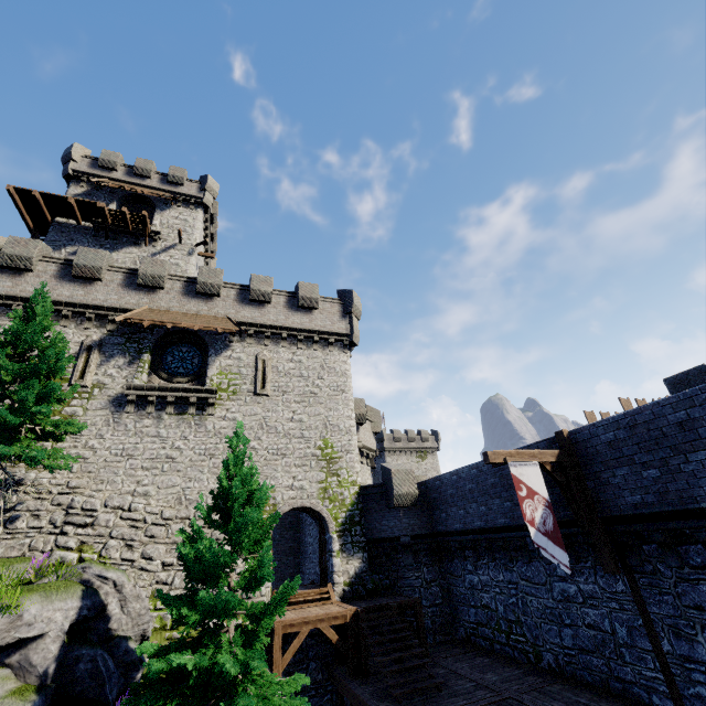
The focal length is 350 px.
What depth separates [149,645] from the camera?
25.0ft

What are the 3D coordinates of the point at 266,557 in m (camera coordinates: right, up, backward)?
(-2.11, -5.00, -8.62)

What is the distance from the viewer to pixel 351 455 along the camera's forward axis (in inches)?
777

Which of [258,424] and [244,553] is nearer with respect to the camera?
[244,553]

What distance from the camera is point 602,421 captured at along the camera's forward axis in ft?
34.6

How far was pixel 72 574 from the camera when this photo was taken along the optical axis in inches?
399

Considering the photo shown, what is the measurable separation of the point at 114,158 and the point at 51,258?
52.1 feet

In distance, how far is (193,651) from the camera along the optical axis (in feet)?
26.6

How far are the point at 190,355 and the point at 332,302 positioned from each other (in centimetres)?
944

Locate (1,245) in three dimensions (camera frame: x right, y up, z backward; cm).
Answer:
(-1837, 562, -1845)

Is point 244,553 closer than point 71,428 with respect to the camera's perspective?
Yes

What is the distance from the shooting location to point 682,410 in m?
8.74

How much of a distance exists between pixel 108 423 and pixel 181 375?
409 centimetres

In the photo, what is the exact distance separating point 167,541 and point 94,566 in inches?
164

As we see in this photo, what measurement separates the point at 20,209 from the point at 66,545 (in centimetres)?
2463

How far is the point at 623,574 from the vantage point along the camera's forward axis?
396 inches

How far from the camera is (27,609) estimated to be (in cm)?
849

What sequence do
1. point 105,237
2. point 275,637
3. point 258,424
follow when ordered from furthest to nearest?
point 105,237
point 258,424
point 275,637

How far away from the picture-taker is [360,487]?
19.2m

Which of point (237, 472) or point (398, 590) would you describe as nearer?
point (237, 472)

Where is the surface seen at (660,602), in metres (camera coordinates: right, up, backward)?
(8.02, -6.53, -9.22)

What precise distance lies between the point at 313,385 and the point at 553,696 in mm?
15667

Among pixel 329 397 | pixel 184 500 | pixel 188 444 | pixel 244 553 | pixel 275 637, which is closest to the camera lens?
pixel 244 553
